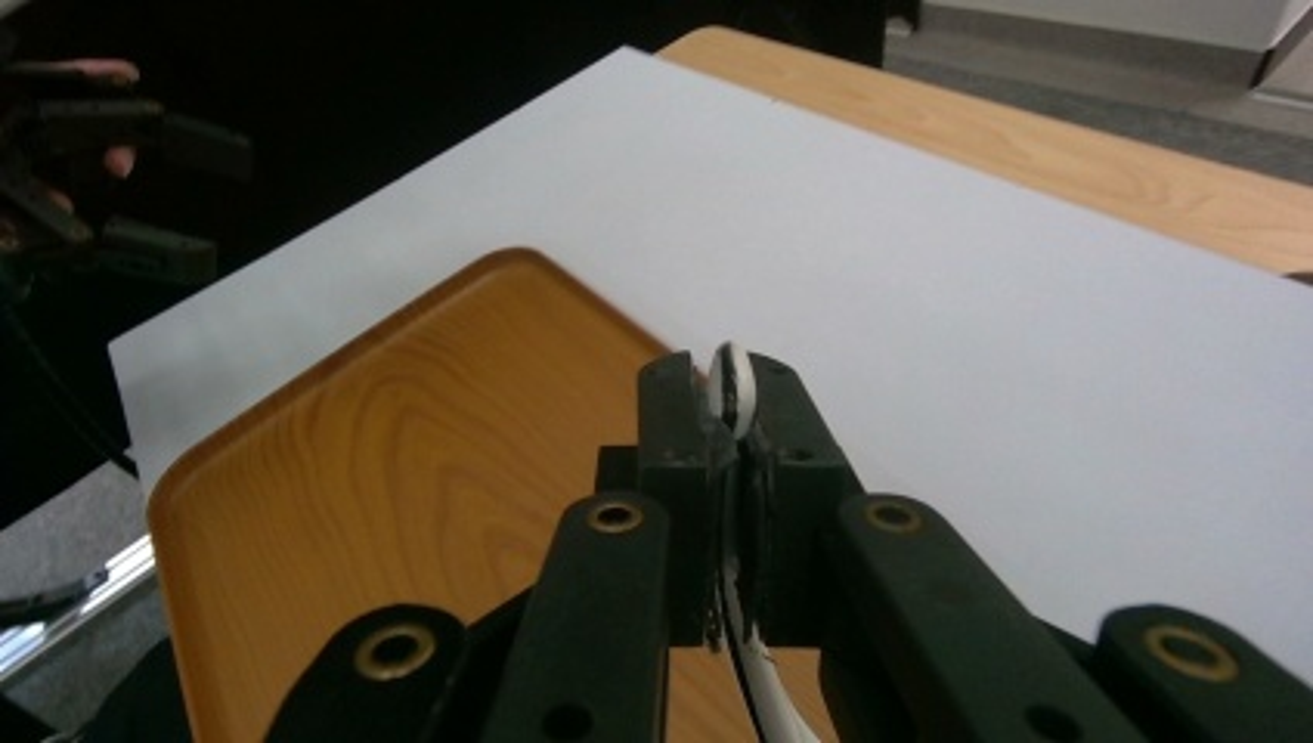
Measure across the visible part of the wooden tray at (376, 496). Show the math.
Actual size ≈ 26.8 cm
Edge pixels: (173, 637), (643, 331)
Apparent size = sqrt((643 - 173)^2 + (637 - 331)^2) = 561 px
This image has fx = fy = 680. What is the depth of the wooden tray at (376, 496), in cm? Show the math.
Distance = focal length * actual size / apparent size = 680 * 26.8 / 561 = 32.5 cm
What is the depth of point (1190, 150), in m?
1.280
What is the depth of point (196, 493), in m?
0.379
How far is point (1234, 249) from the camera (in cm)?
35.1
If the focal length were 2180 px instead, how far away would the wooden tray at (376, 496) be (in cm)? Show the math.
Distance = focal length * actual size / apparent size = 2180 * 26.8 / 561 = 104.1 cm
